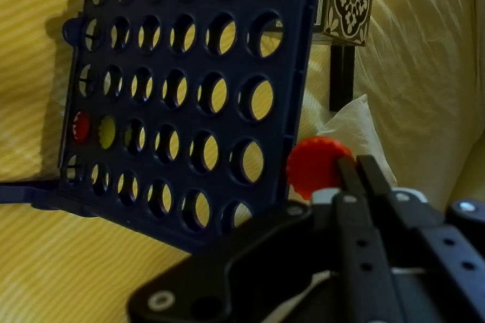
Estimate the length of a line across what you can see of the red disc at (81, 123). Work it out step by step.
Physical size ≈ 2.3 cm
Opposite edges: (81, 112), (81, 142)
Size in the image = 142 − 112 = 30 px
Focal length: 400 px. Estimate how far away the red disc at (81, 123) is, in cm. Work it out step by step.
Depth = focal length × physical size ÷ size in the image = 400 × 2.3 ÷ 30 = 30.7 cm
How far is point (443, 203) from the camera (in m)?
1.35
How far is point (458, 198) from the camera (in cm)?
144.0
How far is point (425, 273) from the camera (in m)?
0.10
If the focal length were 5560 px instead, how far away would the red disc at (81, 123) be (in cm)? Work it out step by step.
Depth = focal length × physical size ÷ size in the image = 5560 × 2.3 ÷ 30 = 426.3 cm
